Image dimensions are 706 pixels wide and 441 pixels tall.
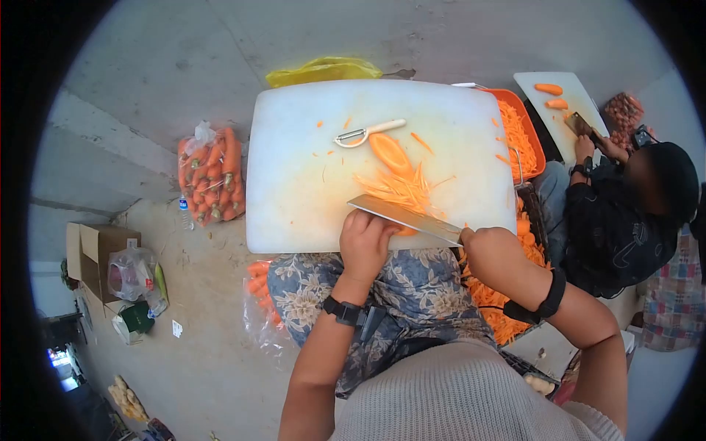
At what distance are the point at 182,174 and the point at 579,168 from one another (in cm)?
126.4

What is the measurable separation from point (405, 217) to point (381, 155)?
0.408ft

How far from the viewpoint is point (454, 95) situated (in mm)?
411

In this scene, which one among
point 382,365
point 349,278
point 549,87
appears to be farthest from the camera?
point 549,87

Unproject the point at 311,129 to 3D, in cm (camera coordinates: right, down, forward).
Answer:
(-12.0, -20.3, 39.6)

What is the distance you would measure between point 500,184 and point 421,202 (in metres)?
0.18

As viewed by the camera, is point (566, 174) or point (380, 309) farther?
point (566, 174)

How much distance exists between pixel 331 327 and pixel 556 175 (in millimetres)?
722

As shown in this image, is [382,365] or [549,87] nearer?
[382,365]

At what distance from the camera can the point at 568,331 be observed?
204 mm

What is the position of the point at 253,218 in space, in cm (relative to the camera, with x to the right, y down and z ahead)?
(-23.1, -2.9, 39.5)

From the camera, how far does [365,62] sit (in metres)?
0.53

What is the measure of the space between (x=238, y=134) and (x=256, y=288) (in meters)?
0.54

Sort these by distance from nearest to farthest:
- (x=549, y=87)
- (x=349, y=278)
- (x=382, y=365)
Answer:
1. (x=349, y=278)
2. (x=382, y=365)
3. (x=549, y=87)

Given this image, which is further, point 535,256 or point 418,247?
point 535,256

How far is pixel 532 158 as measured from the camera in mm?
564

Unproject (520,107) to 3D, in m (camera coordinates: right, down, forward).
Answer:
(0.481, -0.413, 0.536)

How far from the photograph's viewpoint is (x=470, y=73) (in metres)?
0.65

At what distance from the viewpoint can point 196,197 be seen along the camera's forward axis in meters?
0.60

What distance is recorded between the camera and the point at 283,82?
52.0 cm

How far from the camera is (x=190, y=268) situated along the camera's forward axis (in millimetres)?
780

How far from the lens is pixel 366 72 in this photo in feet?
1.70

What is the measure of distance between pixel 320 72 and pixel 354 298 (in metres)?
0.62
